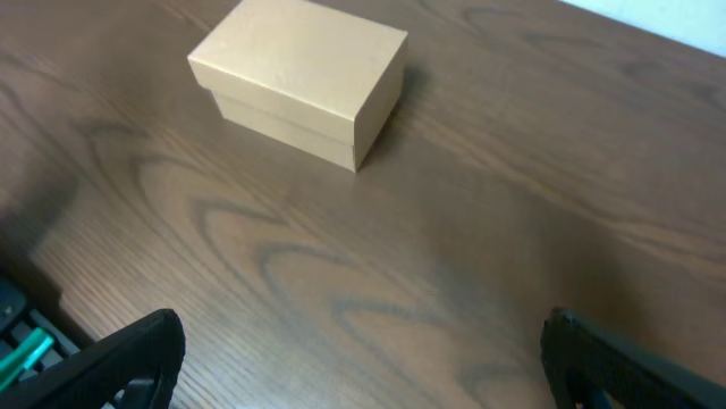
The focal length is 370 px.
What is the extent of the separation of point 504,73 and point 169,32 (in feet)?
1.61

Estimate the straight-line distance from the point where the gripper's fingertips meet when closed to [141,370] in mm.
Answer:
50

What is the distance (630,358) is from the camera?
66 mm

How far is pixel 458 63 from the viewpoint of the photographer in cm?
50.8

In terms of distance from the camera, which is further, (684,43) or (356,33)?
(684,43)

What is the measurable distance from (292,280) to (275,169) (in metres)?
0.14

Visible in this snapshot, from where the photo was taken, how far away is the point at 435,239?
0.40 m

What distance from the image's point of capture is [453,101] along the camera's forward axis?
478 millimetres

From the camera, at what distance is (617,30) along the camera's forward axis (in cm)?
53.1

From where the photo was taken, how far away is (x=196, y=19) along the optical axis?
1.828 ft

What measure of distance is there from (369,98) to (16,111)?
483 mm

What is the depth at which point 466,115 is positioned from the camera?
0.47 meters

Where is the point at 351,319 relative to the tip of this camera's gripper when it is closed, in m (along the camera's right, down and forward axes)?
(-0.008, 0.080, 0.267)

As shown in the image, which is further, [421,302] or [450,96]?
[450,96]

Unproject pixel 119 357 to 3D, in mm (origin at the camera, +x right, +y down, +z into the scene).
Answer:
(-47, 30, 71)

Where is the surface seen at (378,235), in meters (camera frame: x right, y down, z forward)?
(0.020, 0.036, 0.400)

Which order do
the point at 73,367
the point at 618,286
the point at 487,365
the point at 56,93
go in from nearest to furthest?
1. the point at 73,367
2. the point at 487,365
3. the point at 618,286
4. the point at 56,93

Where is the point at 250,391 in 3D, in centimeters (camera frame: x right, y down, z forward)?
(-10.0, 17.3, 33.5)

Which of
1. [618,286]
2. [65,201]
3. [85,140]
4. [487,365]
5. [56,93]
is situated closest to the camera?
[487,365]

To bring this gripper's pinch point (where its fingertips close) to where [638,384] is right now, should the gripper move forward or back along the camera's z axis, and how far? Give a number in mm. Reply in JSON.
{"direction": "back", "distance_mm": 31}

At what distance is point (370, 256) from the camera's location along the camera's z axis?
1.278 feet

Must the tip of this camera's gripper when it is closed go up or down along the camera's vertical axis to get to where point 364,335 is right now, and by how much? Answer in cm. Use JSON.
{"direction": "down", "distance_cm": 9.3}

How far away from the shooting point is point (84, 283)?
1.255 ft

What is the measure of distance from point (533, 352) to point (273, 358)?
245 mm

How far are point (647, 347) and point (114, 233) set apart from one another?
0.56 m

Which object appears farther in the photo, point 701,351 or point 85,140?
point 85,140

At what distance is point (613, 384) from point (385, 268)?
1.037 ft
